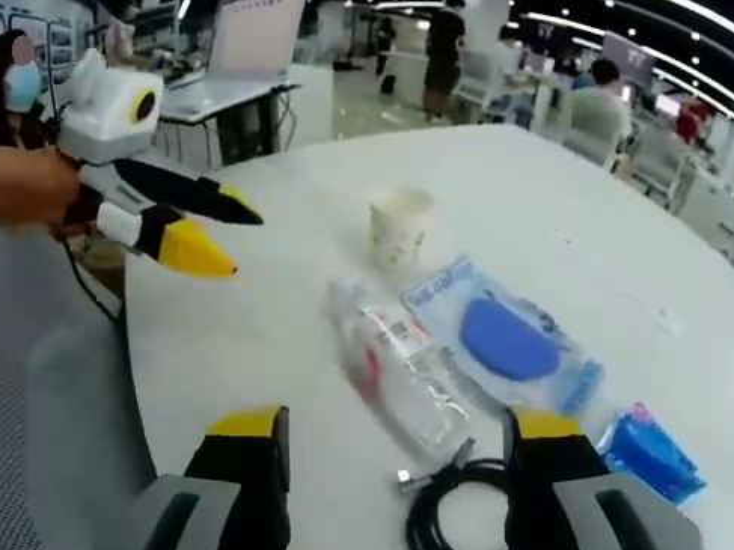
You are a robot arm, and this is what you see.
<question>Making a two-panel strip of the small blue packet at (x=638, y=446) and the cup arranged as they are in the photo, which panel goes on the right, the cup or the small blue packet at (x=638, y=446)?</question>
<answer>the small blue packet</answer>
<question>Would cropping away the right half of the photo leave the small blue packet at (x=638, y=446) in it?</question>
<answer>no</answer>
